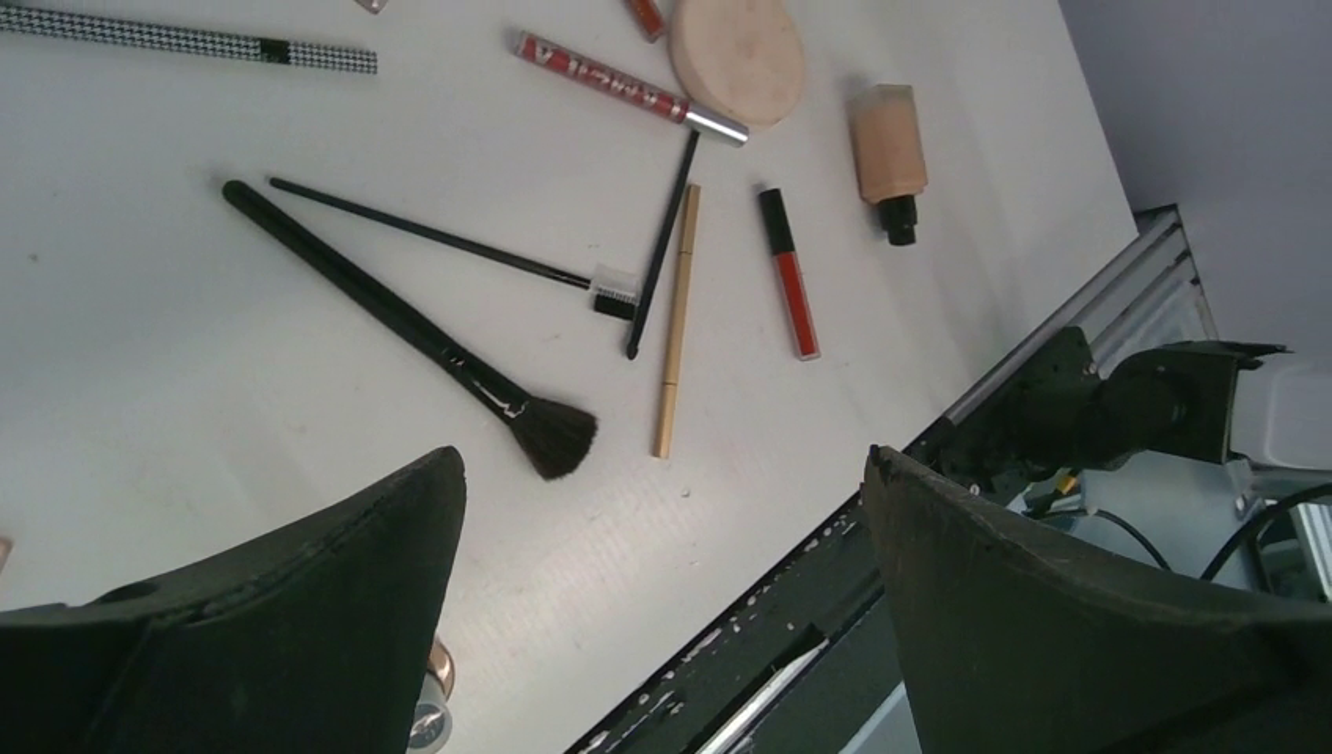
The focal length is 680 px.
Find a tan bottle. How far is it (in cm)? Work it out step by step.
Pixel: (885, 126)
Edges: (878, 85), (904, 245)
Size in the image = sqrt((904 - 878)^2 + (245 - 85)^2) = 162 px
Physical size ≈ 10.1 cm
Distance = focal length * physical size / size in the image = 680 * 10.1 / 162 = 42.4 cm
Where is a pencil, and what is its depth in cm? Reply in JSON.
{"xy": [691, 195], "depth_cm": 37.6}
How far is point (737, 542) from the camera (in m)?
0.387
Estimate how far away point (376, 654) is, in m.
0.104
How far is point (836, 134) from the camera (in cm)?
43.6
